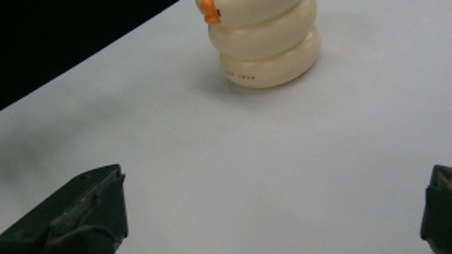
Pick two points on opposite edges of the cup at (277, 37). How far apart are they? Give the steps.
True size ≈ 10.1 cm
Edges: (210, 37), (318, 37)
Size in pixels = 318 - 210 = 108 px
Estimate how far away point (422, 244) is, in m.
0.18
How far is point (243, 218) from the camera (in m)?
0.22
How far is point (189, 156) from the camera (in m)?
0.28
